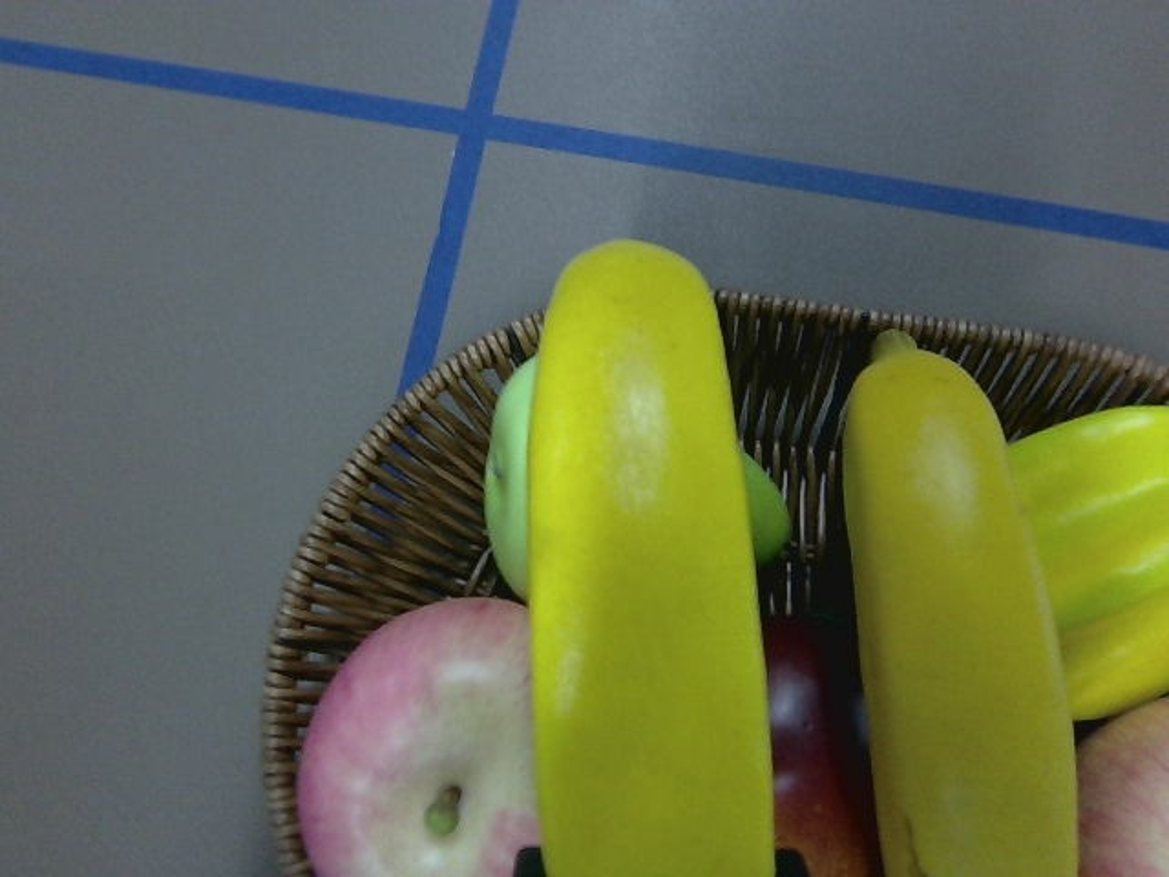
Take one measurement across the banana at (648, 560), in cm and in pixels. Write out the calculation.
Actual span: about 3.6 cm
Edge pixels: (529, 565), (752, 556)
Span in pixels = sqrt((752 - 529)^2 + (565 - 556)^2) = 223 px
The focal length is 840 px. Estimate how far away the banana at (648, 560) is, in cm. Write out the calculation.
Distance = focal length * actual span / span in pixels = 840 * 3.6 / 223 = 13.6 cm
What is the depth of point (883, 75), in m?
0.32
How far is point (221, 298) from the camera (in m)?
0.31
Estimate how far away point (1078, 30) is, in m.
0.31
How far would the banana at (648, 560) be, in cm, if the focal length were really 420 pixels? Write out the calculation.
Distance = focal length * actual span / span in pixels = 420 * 3.6 / 223 = 6.8 cm
